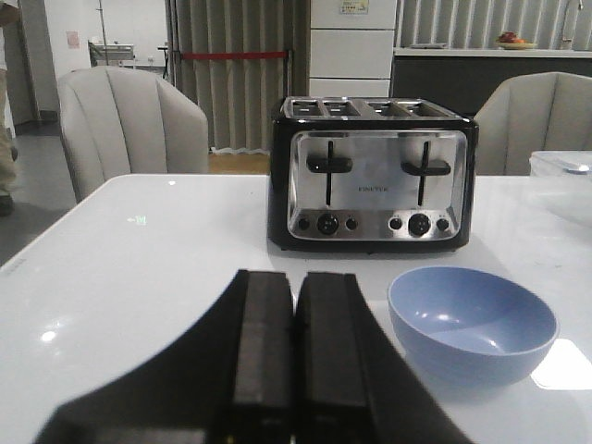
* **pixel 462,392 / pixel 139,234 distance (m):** 0.462
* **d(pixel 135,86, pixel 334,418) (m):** 1.647
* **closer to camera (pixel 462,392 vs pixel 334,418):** pixel 334,418
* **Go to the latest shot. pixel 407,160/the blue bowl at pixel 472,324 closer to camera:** blue bowl at pixel 472,324
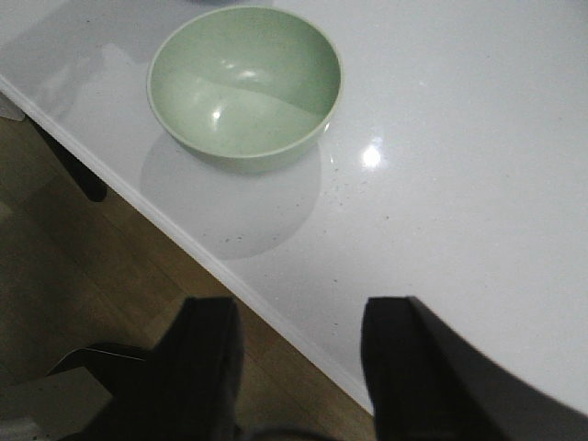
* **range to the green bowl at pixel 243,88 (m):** 0.368
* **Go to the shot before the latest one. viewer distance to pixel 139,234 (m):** 0.642
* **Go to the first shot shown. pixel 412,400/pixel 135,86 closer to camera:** pixel 412,400
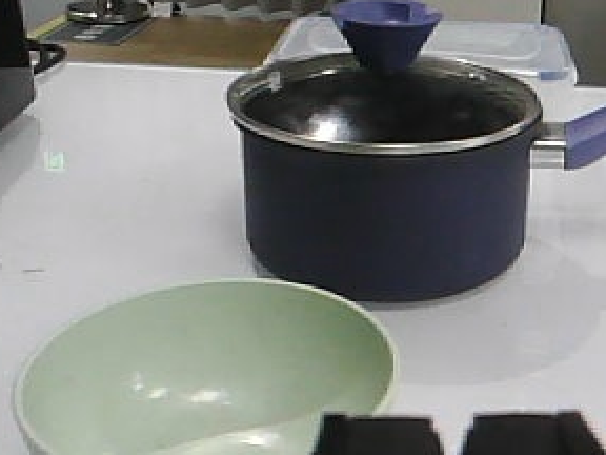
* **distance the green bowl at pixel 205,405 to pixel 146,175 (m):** 0.286
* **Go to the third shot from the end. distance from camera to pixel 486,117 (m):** 1.687
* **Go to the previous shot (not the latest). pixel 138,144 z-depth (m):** 0.360
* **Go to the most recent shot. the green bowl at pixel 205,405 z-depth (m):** 0.471
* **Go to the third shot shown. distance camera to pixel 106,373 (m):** 0.447
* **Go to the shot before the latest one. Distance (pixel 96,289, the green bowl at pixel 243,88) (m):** 0.907
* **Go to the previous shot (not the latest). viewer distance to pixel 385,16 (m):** 0.425
